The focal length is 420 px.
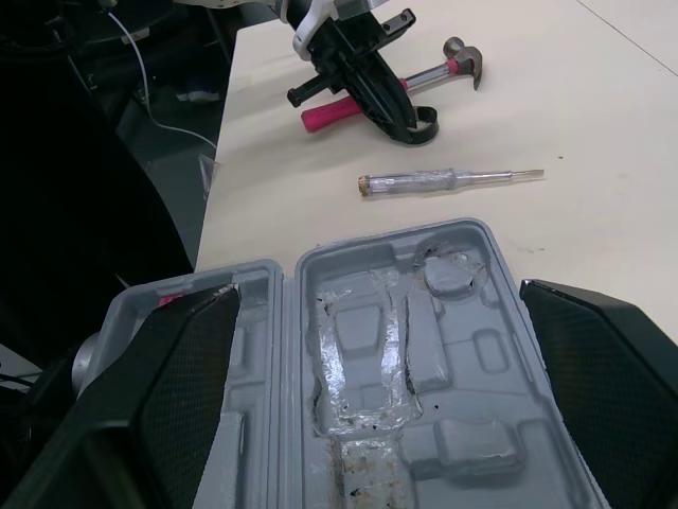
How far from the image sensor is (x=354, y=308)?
0.798 feet

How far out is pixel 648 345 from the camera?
6.4 cm

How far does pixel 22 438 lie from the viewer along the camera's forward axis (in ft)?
0.83

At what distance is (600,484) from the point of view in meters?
0.07

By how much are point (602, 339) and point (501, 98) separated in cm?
34.5

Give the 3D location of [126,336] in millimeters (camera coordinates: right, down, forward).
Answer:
(-138, 52, 270)

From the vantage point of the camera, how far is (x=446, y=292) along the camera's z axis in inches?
9.16

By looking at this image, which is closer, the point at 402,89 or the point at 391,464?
the point at 391,464

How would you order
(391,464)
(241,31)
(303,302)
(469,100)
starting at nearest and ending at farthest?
(391,464), (303,302), (469,100), (241,31)

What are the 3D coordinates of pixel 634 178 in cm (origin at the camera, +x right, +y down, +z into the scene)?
(19.3, -5.1, 26.8)

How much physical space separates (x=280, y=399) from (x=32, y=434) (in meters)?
0.17

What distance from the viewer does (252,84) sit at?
0.49m

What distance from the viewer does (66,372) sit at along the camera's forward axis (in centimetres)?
32.6

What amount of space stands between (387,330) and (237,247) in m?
0.14

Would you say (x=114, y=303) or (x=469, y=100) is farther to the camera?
(x=469, y=100)

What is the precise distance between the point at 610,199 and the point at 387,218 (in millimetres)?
143

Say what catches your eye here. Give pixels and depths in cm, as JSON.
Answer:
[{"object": "hammer", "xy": [430, 73], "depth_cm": 38.6}]

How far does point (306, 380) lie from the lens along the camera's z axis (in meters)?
0.22
